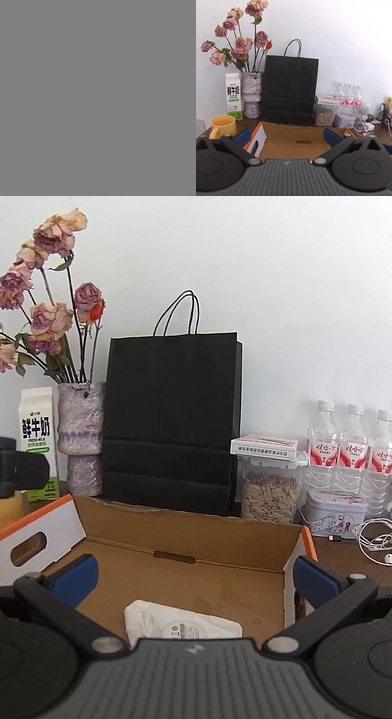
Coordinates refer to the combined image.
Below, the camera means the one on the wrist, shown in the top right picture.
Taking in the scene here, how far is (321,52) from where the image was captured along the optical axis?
58.5cm

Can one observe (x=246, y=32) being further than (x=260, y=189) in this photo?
Yes

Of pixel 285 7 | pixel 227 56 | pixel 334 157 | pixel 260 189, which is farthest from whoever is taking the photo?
pixel 285 7

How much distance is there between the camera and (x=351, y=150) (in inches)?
3.14

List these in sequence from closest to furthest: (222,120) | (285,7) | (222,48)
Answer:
(222,120) < (285,7) < (222,48)

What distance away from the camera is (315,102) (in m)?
0.552

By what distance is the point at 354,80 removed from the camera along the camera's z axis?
61.6cm

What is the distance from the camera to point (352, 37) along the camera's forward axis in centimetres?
55.6

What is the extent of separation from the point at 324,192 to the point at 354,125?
0.640 m

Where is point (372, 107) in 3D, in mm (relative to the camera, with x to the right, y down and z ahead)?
(551, 59, 652)

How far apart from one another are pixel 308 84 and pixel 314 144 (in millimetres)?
265

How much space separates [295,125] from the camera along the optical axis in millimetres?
547

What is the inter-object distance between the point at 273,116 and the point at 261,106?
0.081m

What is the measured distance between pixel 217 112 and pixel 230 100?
13.14 inches

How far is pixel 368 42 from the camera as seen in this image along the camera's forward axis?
1.830 feet

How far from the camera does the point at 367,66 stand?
0.594 m

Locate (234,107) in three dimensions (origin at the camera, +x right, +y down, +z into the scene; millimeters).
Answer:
(-286, 46, 489)

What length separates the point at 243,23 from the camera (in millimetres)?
536

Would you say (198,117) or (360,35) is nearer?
(360,35)

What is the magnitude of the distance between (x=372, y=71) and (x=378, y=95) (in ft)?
0.587

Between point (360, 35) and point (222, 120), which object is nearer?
point (222, 120)

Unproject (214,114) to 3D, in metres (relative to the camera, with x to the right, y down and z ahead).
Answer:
(-0.590, 0.121, 0.675)

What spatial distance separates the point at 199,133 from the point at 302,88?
3.307ft
